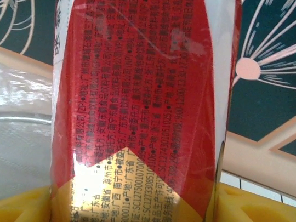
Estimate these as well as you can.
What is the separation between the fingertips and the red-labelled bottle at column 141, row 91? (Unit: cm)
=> 5.0 cm
